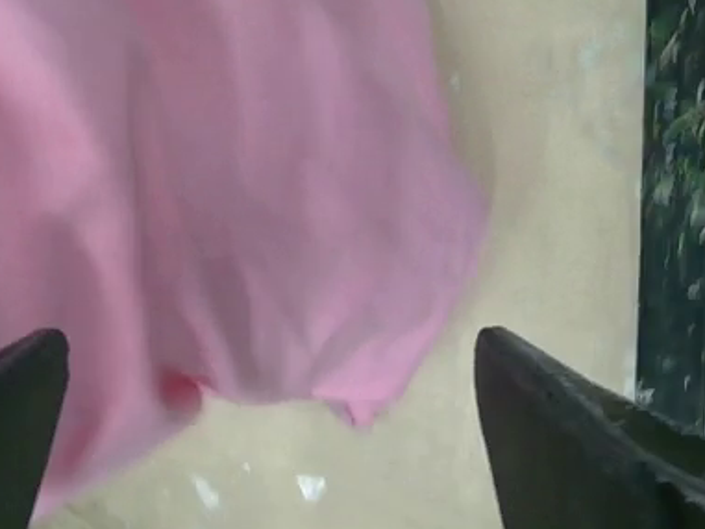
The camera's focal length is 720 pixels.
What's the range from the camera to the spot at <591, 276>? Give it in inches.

15.5

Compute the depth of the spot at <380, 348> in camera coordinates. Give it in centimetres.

40.0

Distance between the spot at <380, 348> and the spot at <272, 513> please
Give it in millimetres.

137

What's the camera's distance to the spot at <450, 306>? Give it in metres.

0.408

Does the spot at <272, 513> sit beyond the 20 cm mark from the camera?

yes

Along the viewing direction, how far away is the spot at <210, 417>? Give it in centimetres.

45.7

